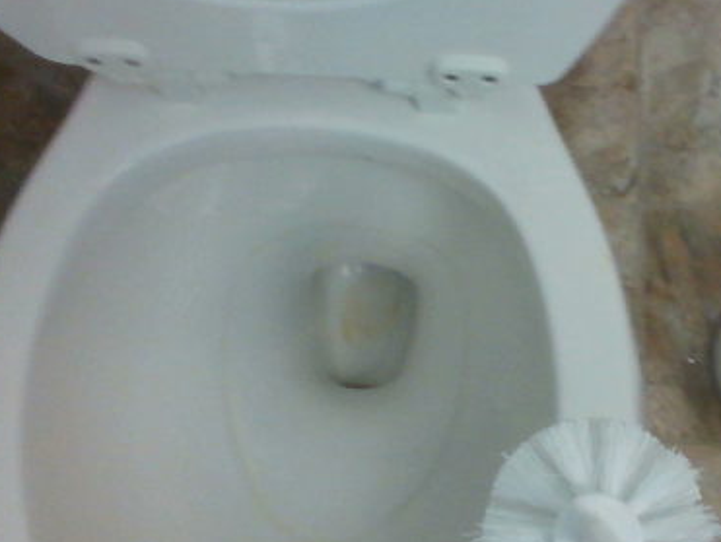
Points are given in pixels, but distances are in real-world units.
(1) how far pixel <580, 399> from pixel <467, 98>
No need to be exact. Say it as you would aloud.
Solution: seventeen centimetres
(2) At what distance from the camera does pixel <467, 98> appear? No need to be exact. Say it as you would aloud.
Solution: sixty-three centimetres
(3) How far does the camera sit from pixel <156, 105>? No need to be exact. Say it as you would aloud.
Solution: sixty-six centimetres
(4) As seen in the photo, which lies farther from the camera: pixel <580, 399> or pixel <331, 245>?
Solution: pixel <331, 245>
(5) how about pixel <360, 140>, is it farther than 30 centimetres from the camera
Solution: yep
(6) Depth of pixel <477, 158> from the viewer? No need to be exact. Say it as you would aloud.
Solution: sixty-four centimetres
(7) Quick one: depth of pixel <261, 65>? No need to be exact. Say it as you would aloud.
Solution: sixty-one centimetres
